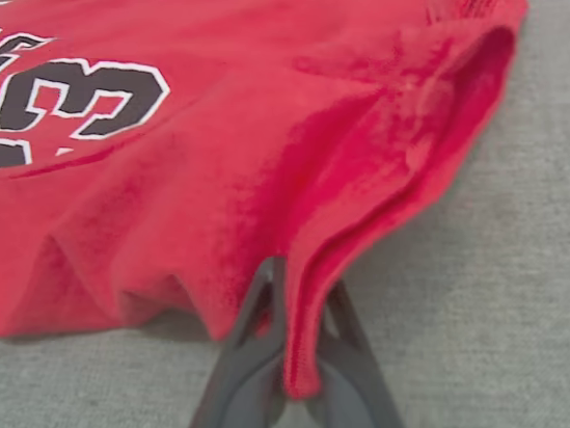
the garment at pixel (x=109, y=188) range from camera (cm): 12.8
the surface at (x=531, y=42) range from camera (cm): 17.2
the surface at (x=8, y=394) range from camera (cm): 13.8
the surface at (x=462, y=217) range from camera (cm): 13.3
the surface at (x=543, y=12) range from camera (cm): 18.1
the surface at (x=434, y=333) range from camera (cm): 11.6
